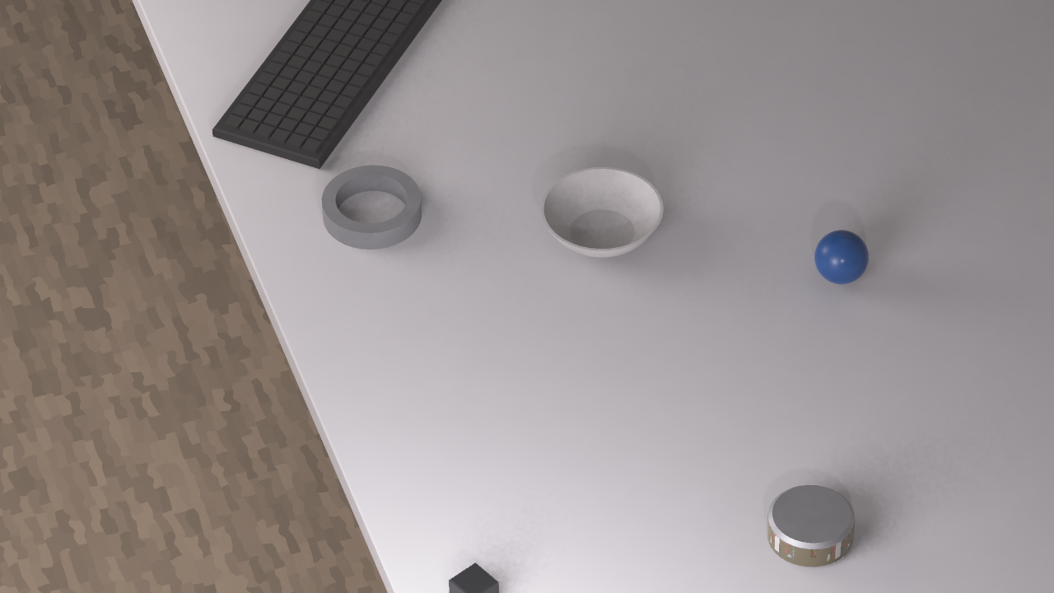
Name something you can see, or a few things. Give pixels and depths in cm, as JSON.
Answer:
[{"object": "bowl", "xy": [602, 211], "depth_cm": 443.7}]

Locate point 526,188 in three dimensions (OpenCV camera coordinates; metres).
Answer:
(0.000, -0.116, 4.471)

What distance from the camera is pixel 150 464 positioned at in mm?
5279

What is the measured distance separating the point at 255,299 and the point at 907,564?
5.280 ft

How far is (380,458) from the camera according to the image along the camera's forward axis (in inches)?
164.96

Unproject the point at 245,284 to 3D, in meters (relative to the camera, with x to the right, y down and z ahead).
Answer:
(-0.371, -0.016, 5.509)

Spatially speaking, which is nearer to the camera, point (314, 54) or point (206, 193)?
point (314, 54)

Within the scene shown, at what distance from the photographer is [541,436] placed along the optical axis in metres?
4.208

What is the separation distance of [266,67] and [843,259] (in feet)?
2.313

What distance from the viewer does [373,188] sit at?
446.8 cm

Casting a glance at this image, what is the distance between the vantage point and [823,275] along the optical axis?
4338 mm

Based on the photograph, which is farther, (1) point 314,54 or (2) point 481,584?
(1) point 314,54

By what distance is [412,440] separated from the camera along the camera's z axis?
4.207m

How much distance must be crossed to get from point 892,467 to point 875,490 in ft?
0.119

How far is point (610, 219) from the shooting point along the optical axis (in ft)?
14.528

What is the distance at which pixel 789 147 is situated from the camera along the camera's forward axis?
4511 mm

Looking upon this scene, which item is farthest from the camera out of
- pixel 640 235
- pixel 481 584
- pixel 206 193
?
pixel 206 193

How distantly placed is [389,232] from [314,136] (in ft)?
0.583
